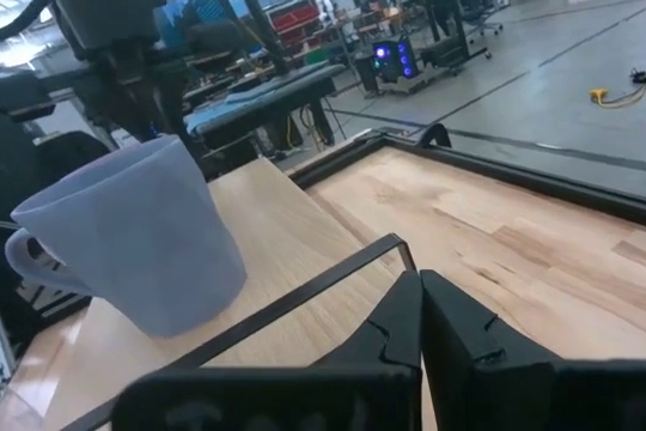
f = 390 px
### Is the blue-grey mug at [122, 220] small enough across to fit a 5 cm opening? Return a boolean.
False

